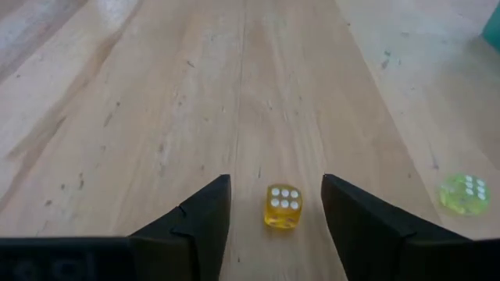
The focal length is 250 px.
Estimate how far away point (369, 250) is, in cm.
7.0
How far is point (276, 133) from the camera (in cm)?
15.0
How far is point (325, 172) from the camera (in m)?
0.133
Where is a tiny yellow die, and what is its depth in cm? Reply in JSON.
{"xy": [283, 199], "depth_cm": 10.5}
